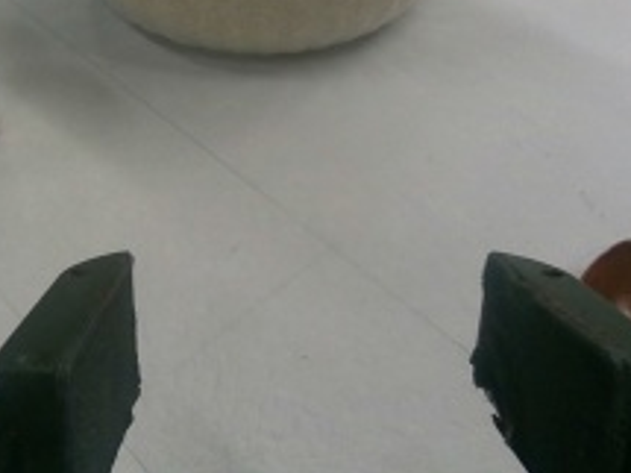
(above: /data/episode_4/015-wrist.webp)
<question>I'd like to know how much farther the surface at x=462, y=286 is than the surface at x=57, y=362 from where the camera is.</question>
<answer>0.143 metres more distance.</answer>
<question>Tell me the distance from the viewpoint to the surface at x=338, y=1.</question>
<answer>That's 0.251 metres.</answer>
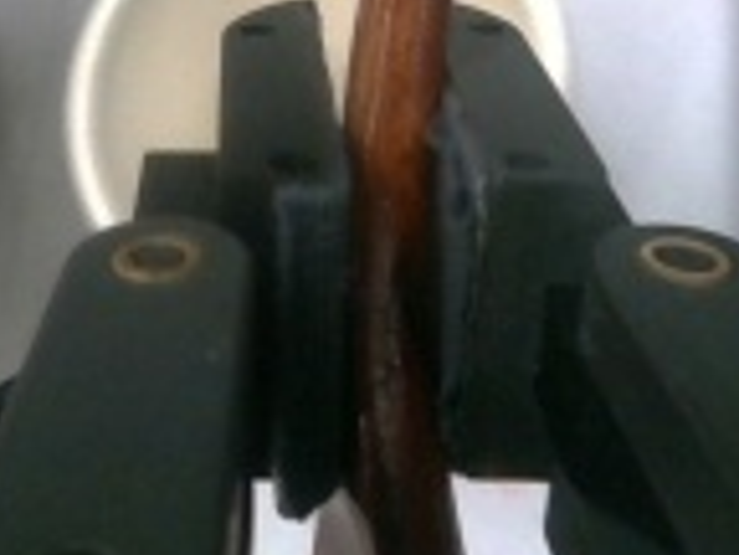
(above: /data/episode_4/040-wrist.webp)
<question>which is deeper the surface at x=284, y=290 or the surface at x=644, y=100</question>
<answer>It would be the surface at x=644, y=100.</answer>
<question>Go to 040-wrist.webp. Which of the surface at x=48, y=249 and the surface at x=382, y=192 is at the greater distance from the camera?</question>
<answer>Farther: the surface at x=48, y=249</answer>
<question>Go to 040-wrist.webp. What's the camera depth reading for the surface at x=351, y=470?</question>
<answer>That's 0.068 metres.</answer>
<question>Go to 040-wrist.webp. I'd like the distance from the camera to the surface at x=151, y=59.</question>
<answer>Roughly 0.148 metres.</answer>
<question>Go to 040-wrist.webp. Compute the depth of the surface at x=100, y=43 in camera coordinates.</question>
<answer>Around 0.142 metres.</answer>
